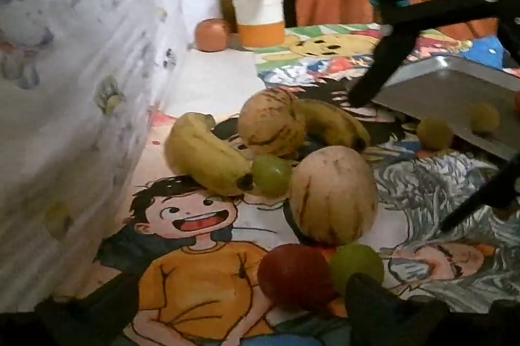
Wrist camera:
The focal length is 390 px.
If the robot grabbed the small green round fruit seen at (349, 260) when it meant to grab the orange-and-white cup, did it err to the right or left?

Right

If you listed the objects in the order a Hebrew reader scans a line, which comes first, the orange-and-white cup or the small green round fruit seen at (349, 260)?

The small green round fruit

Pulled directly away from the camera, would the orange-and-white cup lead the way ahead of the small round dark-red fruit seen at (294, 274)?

Yes

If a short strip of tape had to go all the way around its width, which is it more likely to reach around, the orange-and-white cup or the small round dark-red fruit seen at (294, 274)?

The small round dark-red fruit

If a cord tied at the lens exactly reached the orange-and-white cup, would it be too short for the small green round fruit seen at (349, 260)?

No

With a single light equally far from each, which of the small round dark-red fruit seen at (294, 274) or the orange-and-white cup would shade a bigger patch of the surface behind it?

The orange-and-white cup

